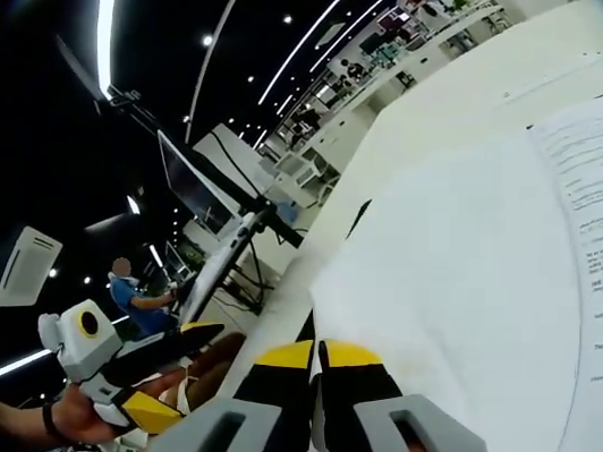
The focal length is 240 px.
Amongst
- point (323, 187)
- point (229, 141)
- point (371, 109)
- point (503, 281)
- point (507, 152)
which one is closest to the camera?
point (503, 281)

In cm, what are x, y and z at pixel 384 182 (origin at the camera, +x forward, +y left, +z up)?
(39.6, -14.4, 7.6)

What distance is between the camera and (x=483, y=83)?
31.0 centimetres

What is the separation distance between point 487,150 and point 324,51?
6.239 metres

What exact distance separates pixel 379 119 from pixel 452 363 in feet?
2.982

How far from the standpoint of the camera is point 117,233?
4.120ft

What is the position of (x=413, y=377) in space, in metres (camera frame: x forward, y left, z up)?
(0.123, -0.074, -0.100)

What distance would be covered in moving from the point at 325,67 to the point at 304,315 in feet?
20.428

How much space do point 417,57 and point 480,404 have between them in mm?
2391

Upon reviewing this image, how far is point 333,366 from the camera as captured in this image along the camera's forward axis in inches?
3.15

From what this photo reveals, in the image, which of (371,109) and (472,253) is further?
(371,109)

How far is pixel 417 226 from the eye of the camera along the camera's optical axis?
24.1 centimetres

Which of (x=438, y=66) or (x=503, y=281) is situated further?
(x=438, y=66)

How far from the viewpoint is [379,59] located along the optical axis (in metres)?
4.096

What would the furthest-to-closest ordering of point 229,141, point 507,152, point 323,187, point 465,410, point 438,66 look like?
1. point 229,141
2. point 323,187
3. point 438,66
4. point 507,152
5. point 465,410

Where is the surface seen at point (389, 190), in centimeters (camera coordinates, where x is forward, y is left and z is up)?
(36.0, -13.8, 5.7)

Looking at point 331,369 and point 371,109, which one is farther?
point 371,109

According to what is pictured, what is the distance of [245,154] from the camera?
461.4 cm

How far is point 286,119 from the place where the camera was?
5225 mm

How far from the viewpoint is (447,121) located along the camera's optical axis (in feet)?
1.128

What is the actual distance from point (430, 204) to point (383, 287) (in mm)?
111

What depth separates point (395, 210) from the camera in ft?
1.005

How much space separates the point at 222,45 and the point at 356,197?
12.829 feet
